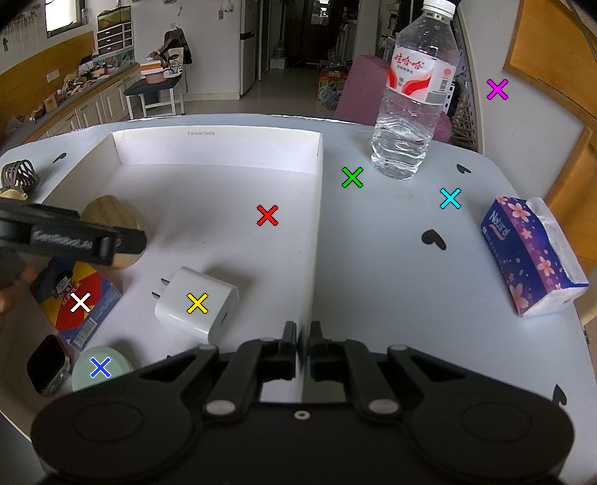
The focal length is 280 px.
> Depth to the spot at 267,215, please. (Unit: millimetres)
248
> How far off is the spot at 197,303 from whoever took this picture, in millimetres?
158
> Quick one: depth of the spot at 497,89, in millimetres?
363
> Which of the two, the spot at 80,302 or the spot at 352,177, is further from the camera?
spot at 352,177
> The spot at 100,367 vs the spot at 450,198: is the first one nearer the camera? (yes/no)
Yes.
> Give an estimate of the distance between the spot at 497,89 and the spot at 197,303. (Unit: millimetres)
598
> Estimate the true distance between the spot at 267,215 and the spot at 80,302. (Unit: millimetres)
176
